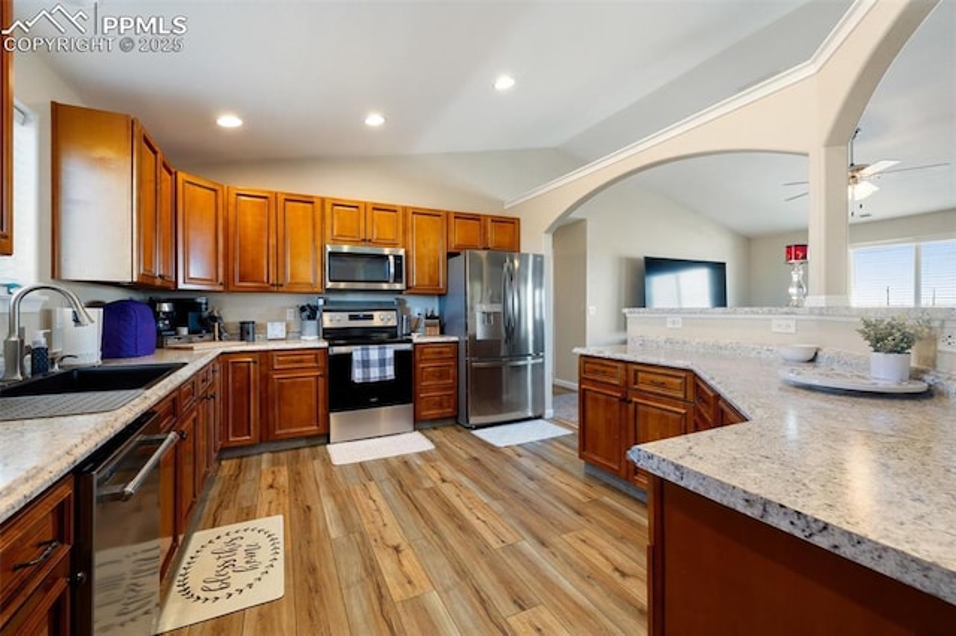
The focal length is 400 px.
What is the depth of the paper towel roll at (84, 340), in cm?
196.0
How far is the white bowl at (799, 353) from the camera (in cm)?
195.0
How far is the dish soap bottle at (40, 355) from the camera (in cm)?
167.6
